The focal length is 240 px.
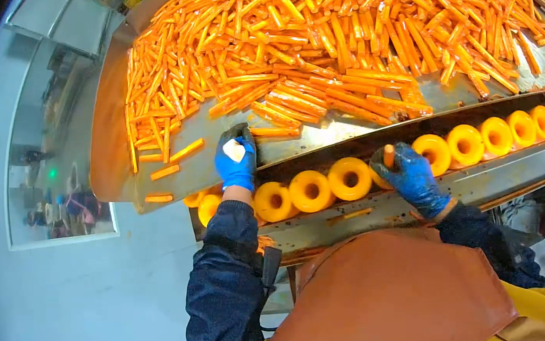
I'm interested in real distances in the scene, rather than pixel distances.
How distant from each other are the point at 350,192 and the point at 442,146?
0.211m

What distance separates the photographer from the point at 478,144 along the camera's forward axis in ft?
1.144

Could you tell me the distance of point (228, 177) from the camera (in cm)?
45.2

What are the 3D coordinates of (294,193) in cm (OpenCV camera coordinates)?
(4.5, 4.8, 49.5)

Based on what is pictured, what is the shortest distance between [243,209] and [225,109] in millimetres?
261

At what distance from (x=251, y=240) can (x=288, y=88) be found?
297 millimetres

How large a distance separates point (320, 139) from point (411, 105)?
0.186 metres

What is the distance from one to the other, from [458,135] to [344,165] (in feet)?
0.810

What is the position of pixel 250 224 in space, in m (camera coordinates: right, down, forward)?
(-0.038, 0.086, 0.386)

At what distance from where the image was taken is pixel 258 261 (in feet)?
1.143

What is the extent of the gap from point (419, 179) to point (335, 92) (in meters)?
0.218

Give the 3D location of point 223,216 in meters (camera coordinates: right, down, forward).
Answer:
(-0.081, 0.073, 0.377)

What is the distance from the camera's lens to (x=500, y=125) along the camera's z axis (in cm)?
32.2

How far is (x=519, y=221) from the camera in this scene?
735 millimetres

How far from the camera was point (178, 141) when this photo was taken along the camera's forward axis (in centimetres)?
62.3

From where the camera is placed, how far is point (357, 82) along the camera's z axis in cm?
40.1

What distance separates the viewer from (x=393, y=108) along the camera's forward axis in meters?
0.376

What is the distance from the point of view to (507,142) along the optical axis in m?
0.319
